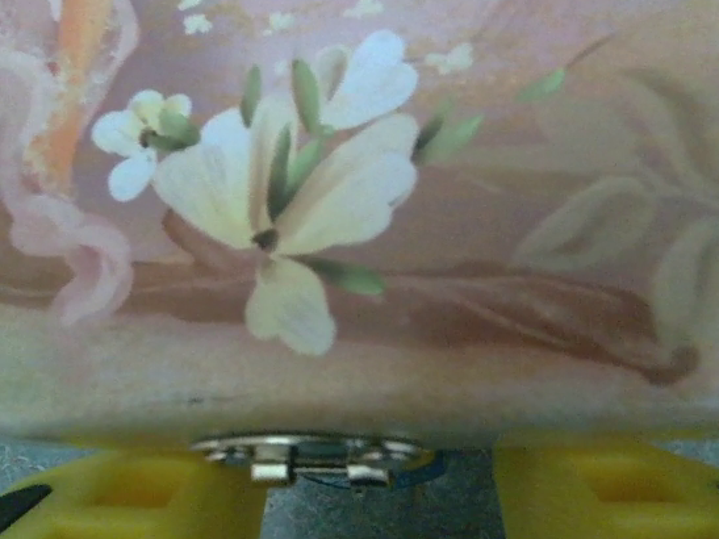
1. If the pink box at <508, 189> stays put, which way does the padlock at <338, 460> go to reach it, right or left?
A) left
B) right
B
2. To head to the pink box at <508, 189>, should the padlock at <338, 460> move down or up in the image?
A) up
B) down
A
